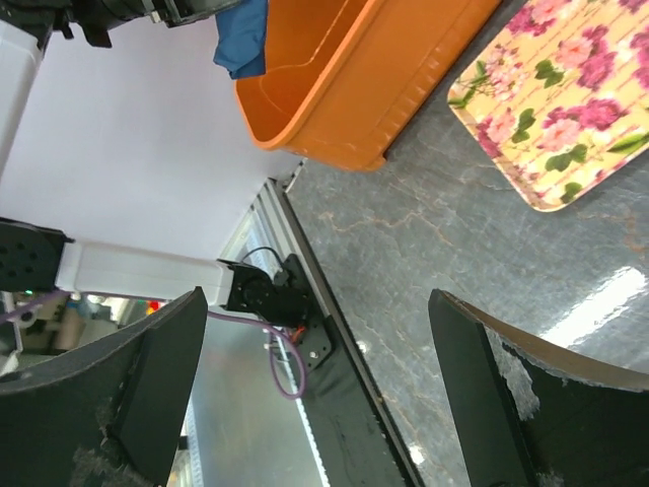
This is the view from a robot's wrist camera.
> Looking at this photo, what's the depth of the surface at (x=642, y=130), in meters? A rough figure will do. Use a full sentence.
The distance between the lens and the surface at (x=642, y=130) is 0.32 m.
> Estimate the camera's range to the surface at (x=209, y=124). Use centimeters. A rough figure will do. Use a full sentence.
The estimated depth of the surface at (x=209, y=124) from the camera is 71 cm.
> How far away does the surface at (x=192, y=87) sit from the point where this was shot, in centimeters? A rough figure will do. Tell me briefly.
The surface at (x=192, y=87) is at a depth of 66 cm.
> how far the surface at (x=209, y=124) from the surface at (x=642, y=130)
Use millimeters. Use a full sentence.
In the real scene, the surface at (x=209, y=124) and the surface at (x=642, y=130) are separated by 617 mm, point to point.
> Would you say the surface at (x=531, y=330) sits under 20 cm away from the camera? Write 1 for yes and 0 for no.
0
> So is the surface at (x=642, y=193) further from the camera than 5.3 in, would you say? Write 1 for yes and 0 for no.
1
